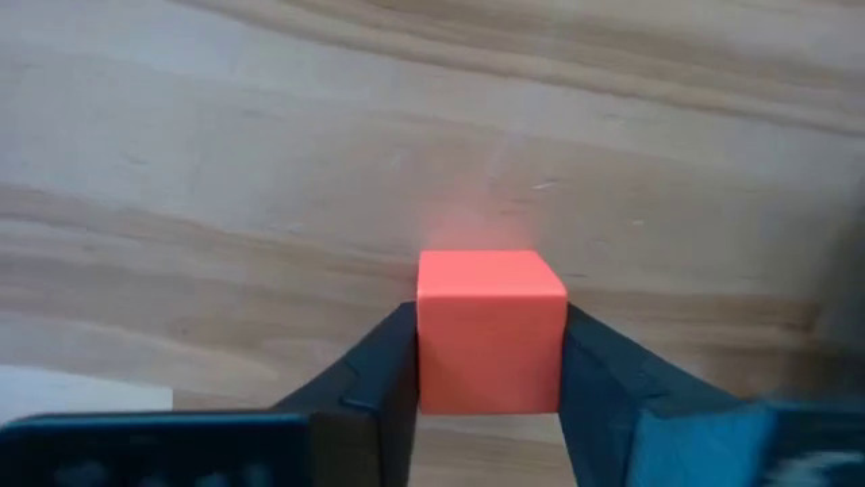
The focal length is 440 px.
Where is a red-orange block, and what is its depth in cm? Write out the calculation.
Pixel: (491, 291)
Edges: (418, 332), (562, 332)
Span in pixels = 562 - 418 = 144 px
Actual span ~ 2.9 cm
Distance from the camera = focal length * actual span / span in pixels = 440 * 2.9 / 144 = 8.9 cm
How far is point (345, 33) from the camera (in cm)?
10.7
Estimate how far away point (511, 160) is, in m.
0.115
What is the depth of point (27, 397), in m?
0.135
